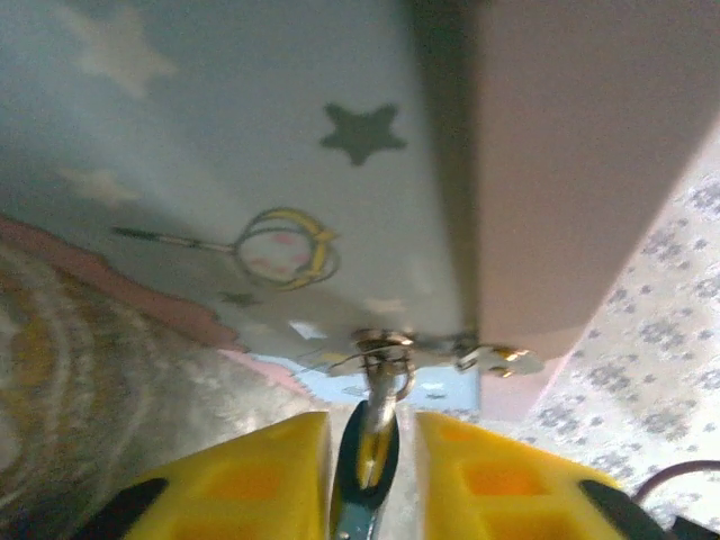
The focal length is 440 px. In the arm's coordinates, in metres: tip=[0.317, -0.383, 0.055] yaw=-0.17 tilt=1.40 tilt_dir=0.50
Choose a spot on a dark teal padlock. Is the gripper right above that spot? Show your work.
Dark teal padlock: at (367, 457)
Spot straight below the gripper: (209, 430)
Offset right in the picture ≈ -0.007 m (measured in the arm's xy plane; from this camera angle, the point appears right of the landing spot)
Offset up in the picture ≈ -0.003 m
Picture right, in the arm's axes = (cos(yaw), sin(yaw)) = (cos(-0.17), sin(-0.17)) = (0.986, -0.169)
Picture up, in the arm's axes = (-sin(yaw), cos(yaw)) = (0.169, 0.986)
Move = offset right · picture right + offset up · picture up = -0.007 · (0.986, -0.169) + (-0.003) · (0.169, 0.986) = (-0.007, -0.002) m
Target = tip + move = (0.317, -0.383) + (-0.007, -0.002) = (0.310, -0.385) m
Distance to move = √((-0.007)² + (-0.002)²) = 0.007 m
Lined up (within 0.02 m)? 0.007 < 0.02, so yes
